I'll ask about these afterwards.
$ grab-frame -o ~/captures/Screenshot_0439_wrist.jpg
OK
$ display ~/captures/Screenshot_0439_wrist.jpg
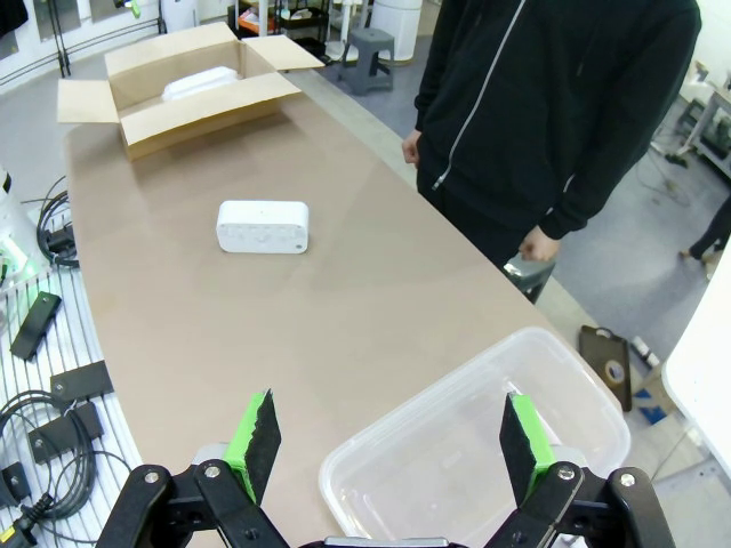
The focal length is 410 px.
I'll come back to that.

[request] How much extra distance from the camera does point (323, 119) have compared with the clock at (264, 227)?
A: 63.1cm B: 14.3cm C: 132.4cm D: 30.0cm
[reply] D: 30.0cm
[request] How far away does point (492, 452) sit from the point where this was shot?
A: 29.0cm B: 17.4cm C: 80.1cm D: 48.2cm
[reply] D: 48.2cm
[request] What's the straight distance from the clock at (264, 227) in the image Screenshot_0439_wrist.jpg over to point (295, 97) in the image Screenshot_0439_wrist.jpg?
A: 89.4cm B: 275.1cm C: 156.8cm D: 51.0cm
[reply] D: 51.0cm
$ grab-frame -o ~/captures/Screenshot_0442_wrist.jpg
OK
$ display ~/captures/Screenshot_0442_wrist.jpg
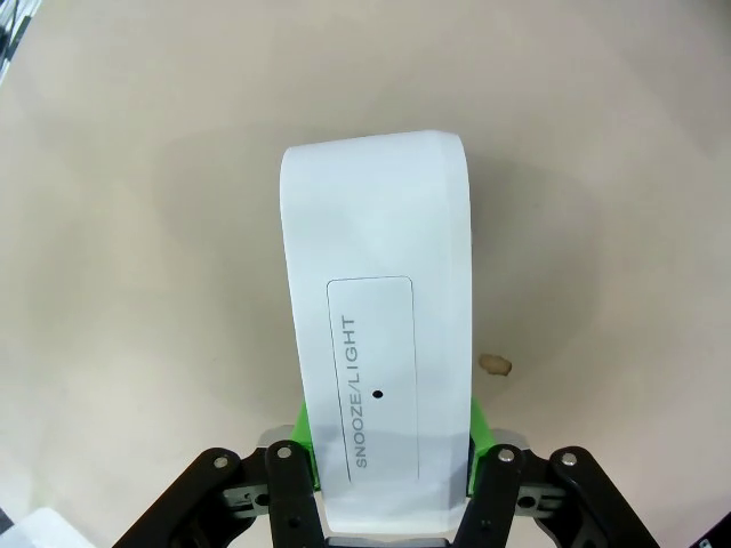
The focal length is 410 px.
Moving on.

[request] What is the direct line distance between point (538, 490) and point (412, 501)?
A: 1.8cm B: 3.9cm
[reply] B: 3.9cm
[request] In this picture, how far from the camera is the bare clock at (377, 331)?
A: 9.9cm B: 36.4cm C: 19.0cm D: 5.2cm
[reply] A: 9.9cm
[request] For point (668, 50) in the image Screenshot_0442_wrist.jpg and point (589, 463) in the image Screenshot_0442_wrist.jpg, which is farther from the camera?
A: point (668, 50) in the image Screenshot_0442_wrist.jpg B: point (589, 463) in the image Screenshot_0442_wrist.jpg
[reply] A: point (668, 50) in the image Screenshot_0442_wrist.jpg
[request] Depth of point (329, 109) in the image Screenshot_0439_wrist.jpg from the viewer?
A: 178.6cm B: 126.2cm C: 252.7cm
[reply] C: 252.7cm
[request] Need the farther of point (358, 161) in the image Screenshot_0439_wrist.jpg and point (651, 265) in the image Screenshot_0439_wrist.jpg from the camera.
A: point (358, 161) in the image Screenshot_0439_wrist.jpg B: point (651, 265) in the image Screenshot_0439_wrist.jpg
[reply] B: point (651, 265) in the image Screenshot_0439_wrist.jpg
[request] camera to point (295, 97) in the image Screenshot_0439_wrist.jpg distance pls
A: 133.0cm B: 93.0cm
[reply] B: 93.0cm
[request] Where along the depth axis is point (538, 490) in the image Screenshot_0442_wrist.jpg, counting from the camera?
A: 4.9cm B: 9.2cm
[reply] B: 9.2cm
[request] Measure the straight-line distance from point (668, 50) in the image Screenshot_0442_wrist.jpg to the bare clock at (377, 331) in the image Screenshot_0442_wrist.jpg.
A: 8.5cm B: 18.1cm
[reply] B: 18.1cm
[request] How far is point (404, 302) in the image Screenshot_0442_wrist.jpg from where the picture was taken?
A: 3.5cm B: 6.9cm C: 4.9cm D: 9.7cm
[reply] D: 9.7cm
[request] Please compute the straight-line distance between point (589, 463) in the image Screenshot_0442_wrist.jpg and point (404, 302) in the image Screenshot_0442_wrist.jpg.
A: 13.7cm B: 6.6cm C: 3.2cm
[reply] B: 6.6cm
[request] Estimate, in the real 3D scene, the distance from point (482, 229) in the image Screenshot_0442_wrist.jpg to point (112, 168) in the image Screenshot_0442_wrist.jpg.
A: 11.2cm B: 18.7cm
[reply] B: 18.7cm
